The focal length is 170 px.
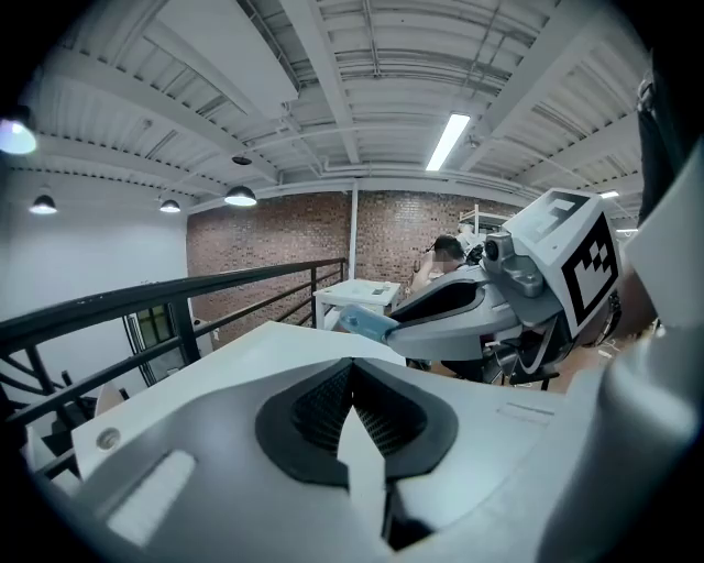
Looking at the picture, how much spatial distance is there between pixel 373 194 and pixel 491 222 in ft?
8.161

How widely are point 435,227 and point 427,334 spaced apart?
11.573 feet

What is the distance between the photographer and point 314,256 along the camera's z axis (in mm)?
3455

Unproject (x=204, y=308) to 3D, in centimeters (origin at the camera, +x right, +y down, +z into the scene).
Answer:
(-443.1, 84.2, 393.3)

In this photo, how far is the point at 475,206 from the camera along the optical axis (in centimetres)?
239.9

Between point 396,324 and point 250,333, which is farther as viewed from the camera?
point 250,333

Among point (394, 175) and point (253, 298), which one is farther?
point (253, 298)

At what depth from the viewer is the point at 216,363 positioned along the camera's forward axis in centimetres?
36.8

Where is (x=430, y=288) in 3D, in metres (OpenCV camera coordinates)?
(0.079, 0.009, 0.160)

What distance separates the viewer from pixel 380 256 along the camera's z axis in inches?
128.30

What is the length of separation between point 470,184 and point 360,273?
122.66 inches

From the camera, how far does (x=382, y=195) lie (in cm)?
311.2

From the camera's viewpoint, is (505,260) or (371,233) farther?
(371,233)

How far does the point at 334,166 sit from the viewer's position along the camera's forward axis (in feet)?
9.203

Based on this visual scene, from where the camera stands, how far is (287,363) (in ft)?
1.429

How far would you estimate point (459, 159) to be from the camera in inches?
96.62

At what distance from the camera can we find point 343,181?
3.058 metres

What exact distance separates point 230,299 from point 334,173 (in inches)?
156.11

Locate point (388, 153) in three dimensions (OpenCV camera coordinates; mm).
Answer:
(672, -2392, 2646)

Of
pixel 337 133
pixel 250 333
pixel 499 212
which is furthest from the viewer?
pixel 499 212

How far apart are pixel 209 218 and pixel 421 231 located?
551.8cm

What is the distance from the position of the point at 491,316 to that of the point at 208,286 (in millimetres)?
834

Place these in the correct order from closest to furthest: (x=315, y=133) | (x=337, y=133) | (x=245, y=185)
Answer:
1. (x=315, y=133)
2. (x=337, y=133)
3. (x=245, y=185)
